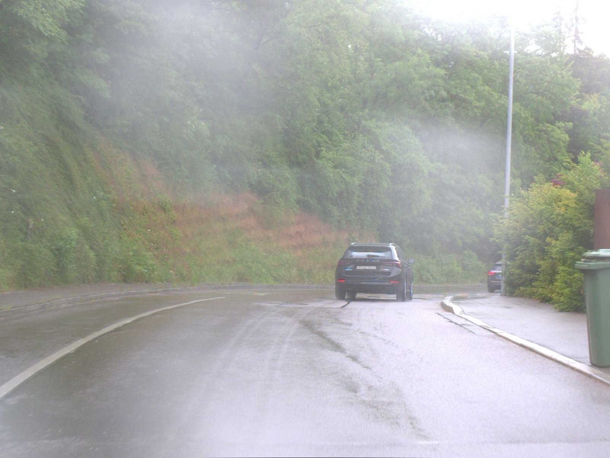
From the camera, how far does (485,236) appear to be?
79.6 meters

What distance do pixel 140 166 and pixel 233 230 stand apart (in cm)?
795

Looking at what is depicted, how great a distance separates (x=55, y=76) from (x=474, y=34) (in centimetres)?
4660

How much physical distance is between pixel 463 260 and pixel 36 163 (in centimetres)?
5084

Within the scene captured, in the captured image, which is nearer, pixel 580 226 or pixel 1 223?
pixel 580 226

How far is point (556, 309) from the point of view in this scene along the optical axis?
22.7 metres

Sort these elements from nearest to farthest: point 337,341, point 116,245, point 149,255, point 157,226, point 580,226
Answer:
point 337,341 → point 580,226 → point 116,245 → point 149,255 → point 157,226

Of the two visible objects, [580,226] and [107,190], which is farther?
[107,190]

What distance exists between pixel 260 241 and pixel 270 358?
1470 inches

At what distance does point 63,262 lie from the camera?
28.8 meters

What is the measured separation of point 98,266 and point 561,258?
471 inches

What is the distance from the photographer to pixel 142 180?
40.9 metres

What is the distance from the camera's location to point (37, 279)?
89.3 feet

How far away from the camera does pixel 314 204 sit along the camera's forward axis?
59802 mm

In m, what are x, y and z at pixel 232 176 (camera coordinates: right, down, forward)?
(-2.90, -2.07, 52.30)

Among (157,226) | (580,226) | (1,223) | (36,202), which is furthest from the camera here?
(157,226)

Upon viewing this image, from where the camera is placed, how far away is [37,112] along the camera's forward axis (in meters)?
32.8

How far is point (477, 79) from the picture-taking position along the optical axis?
7927cm

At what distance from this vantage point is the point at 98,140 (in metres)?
37.8

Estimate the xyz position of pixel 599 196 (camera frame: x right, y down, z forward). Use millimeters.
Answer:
(4985, -541, 22121)

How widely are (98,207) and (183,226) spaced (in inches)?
373

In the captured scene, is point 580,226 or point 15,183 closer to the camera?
point 580,226

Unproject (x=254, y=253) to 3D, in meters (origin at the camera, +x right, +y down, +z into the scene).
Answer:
(-1.93, 0.92, 49.50)
